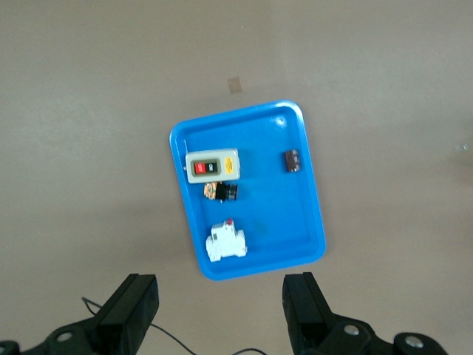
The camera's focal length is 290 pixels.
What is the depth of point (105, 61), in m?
0.57
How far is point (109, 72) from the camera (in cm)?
57.7
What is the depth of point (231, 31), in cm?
56.3
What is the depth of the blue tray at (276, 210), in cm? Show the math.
Physical span: about 33.3 cm
Edge pixels: (232, 111), (265, 271)
Span in the image = sqrt((265 - 232)^2 + (271 - 111)^2) = 163 px
Distance = focal length * physical span / span in the image = 290 * 33.3 / 163 = 59.2 cm
